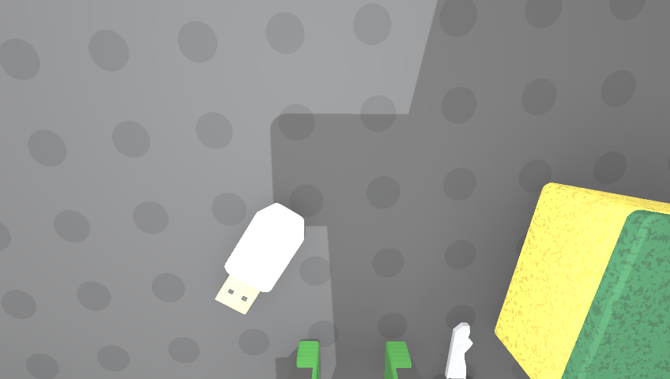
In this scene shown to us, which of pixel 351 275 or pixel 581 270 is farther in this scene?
pixel 351 275

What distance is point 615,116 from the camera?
0.109m

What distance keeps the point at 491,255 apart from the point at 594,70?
71 millimetres

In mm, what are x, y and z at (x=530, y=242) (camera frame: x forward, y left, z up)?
(113, -69, -19)

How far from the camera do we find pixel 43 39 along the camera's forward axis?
0.096 m

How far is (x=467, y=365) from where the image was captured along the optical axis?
5.14 inches

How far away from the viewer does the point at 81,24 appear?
0.096m

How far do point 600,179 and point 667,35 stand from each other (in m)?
0.049

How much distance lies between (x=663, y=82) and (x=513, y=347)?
10.4 cm

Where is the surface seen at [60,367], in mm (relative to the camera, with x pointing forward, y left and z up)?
(123, 106, -69)

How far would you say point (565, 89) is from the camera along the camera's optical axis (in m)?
0.106

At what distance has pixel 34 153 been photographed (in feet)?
0.340

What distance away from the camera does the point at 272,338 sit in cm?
12.4

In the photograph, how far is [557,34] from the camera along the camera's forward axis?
0.335 feet

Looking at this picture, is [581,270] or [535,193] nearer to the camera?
[581,270]

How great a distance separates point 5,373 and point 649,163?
0.824 feet
